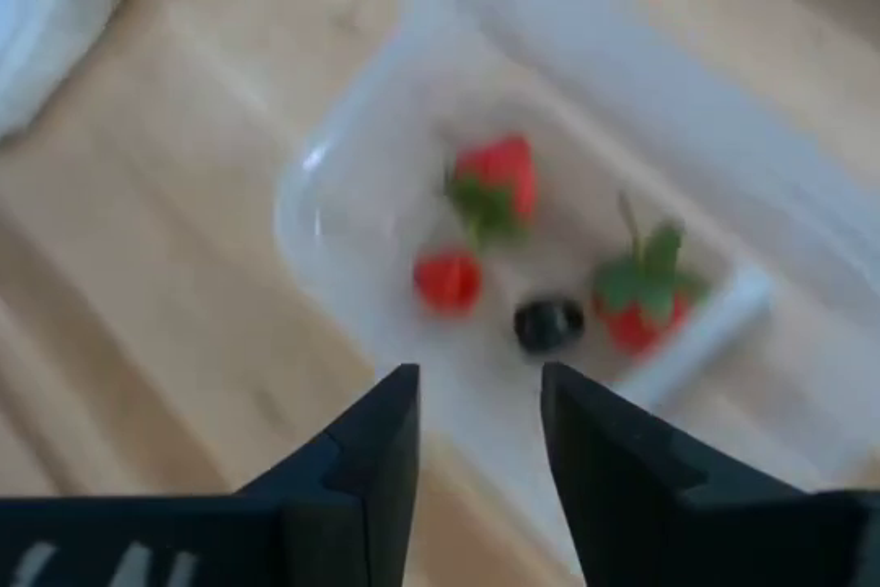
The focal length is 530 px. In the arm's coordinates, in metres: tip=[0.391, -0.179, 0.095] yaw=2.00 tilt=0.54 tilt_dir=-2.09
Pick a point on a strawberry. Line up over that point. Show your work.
Strawberry: at (489, 186)
Going straight down, the gripper lands at: (549, 362)
Gap right in the image ≈ -0.022 m
Gap up in the image ≈ 0.069 m
Image right, in the arm's axes = (cos(yaw), sin(yaw)) = (cos(2.00), sin(2.00)) = (-0.416, 0.909)
Image up, in the arm's axes = (-sin(yaw), cos(yaw)) = (-0.909, -0.416)
Move = gap right · image right + gap up · image up = -0.022 · (-0.416, 0.909) + 0.069 · (-0.909, -0.416) = (-0.054, -0.049) m
Target = tip + move = (0.391, -0.179) + (-0.054, -0.049) = (0.337, -0.228) m
Length of the move = √((-0.054)² + (-0.049)²) = 0.073 m
Lined up before moving (within 0.02 m)? 0.073 ≥ 0.02, so no
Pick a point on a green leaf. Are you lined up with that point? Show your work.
Green leaf: at (667, 235)
Going straight down, the gripper lands at: (549, 362)
Gap right in the image ≈ 0.044 m
Gap up in the image ≈ 0.047 m
Image right, in the arm's axes = (cos(yaw), sin(yaw)) = (cos(2.00), sin(2.00)) = (-0.416, 0.909)
Image up, in the arm's axes = (-sin(yaw), cos(yaw)) = (-0.909, -0.416)
Move = gap right · image right + gap up · image up = 0.044 · (-0.416, 0.909) + 0.047 · (-0.909, -0.416) = (-0.061, 0.020) m
Target = tip + move = (0.391, -0.179) + (-0.061, 0.020) = (0.330, -0.159) m
Length of the move = √((-0.061)² + 0.020²) = 0.064 m
Lined up (within 0.02 m)? 0.064 ≥ 0.02, so no
